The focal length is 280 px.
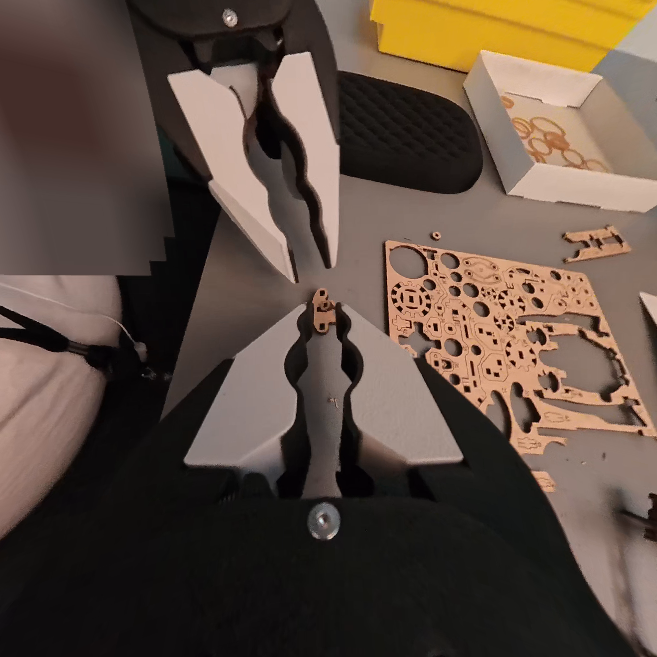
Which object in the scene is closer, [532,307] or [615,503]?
[615,503]

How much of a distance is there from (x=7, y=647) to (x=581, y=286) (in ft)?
1.582

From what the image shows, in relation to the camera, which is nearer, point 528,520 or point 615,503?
point 528,520

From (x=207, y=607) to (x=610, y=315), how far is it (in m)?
0.317

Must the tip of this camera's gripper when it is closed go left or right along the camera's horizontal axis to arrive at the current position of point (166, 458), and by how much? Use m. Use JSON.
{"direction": "left", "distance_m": 0.036}

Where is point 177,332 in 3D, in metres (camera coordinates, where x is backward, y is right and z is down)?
(-0.301, -0.165, 0.004)

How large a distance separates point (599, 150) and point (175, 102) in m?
0.461

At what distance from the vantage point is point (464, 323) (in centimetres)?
19.5

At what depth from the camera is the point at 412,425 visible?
7.2cm

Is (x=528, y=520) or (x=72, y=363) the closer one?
(x=528, y=520)

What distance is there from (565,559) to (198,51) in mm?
199

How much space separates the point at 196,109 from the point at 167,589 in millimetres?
160

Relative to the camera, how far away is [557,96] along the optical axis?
1.151 feet

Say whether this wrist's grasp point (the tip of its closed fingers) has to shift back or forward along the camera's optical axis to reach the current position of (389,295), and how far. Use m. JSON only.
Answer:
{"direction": "forward", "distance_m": 0.040}

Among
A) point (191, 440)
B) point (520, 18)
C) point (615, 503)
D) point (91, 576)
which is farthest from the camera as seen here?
point (520, 18)

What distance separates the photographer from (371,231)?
0.719 feet

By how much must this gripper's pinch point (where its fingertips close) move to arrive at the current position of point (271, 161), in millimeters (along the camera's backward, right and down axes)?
(-78, -46, -127)

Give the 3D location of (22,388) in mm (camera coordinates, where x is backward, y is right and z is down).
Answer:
(-170, -189, 37)

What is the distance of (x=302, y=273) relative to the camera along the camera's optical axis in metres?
0.192

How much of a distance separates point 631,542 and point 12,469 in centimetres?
37.6

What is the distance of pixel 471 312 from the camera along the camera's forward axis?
200mm

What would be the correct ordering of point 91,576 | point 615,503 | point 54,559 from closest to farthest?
point 91,576 < point 615,503 < point 54,559

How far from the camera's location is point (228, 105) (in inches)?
4.91

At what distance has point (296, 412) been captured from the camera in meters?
0.076

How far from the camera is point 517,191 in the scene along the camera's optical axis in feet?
0.864

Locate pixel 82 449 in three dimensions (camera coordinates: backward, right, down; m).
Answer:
(-0.230, -0.205, 0.101)

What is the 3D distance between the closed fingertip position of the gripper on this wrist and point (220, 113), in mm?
100
